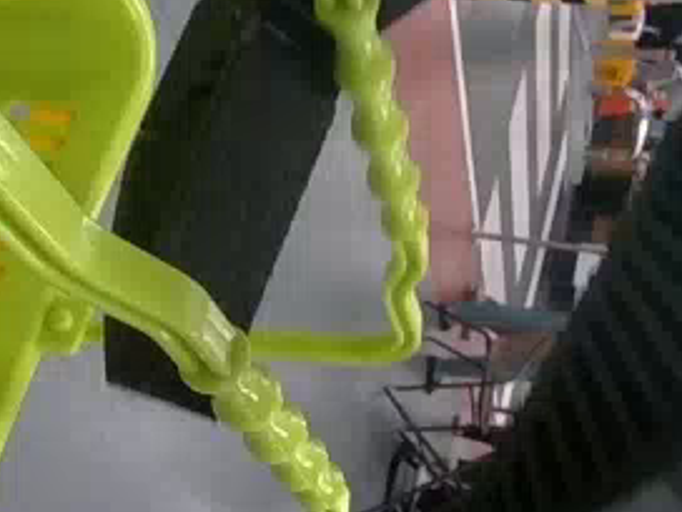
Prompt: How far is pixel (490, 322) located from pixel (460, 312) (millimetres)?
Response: The distance separating pixel (490, 322) and pixel (460, 312) is roughly 171 millimetres.

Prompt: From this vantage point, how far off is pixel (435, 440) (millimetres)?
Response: The estimated depth of pixel (435, 440) from the camera is 5517 millimetres.

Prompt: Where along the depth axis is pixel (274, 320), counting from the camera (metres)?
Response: Pixel (274, 320) sits 3.267 metres from the camera.

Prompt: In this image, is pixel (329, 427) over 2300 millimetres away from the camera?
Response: Yes

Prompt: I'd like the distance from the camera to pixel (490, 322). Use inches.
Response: The estimated depth of pixel (490, 322) from the camera is 213.0 inches.

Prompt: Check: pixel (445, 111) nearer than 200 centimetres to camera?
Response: No

